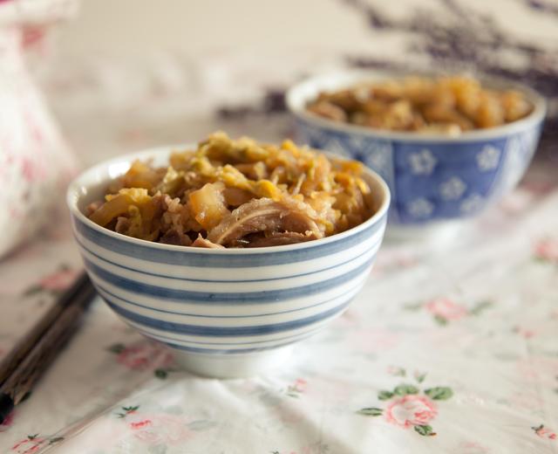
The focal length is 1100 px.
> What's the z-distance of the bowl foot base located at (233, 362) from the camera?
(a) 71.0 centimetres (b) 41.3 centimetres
b
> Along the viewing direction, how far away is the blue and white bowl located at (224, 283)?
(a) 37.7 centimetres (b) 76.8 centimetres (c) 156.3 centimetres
a
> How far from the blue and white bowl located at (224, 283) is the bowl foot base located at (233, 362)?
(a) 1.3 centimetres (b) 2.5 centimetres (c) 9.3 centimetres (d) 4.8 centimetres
d
